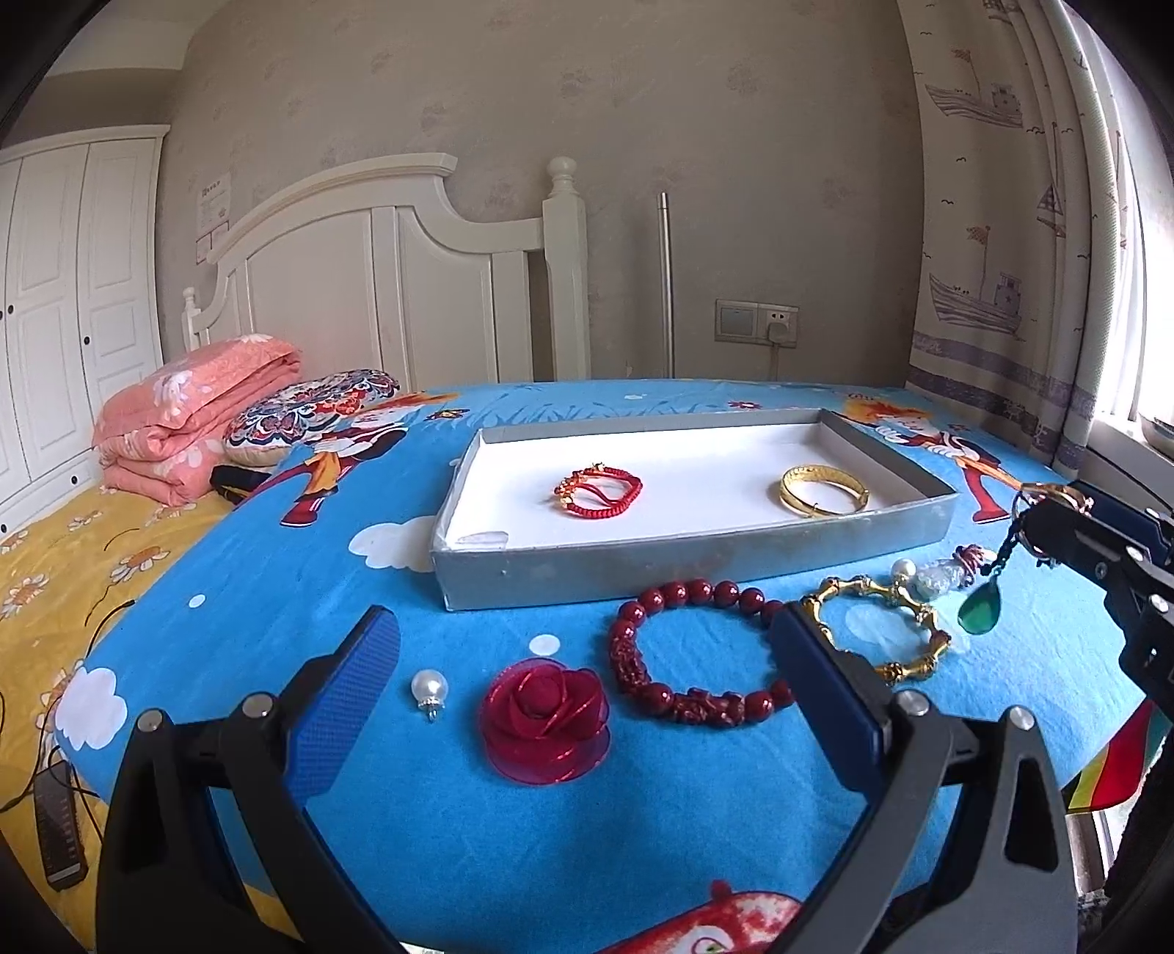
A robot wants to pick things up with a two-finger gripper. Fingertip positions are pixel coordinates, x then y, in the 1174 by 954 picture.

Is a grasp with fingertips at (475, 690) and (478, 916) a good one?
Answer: No

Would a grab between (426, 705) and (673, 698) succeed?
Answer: Yes

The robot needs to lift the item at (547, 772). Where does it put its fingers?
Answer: [[453, 735], [635, 707]]

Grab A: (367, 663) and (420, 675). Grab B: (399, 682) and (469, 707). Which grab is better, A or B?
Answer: B

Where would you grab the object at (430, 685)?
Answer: [[391, 711], [475, 680]]

